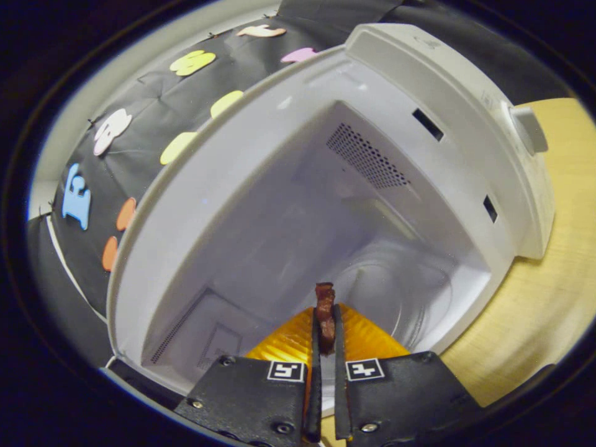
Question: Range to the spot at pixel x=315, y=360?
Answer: 7.1 centimetres

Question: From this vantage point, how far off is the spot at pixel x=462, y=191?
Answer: 8.5 centimetres

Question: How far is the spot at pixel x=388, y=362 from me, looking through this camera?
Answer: 5.7 centimetres

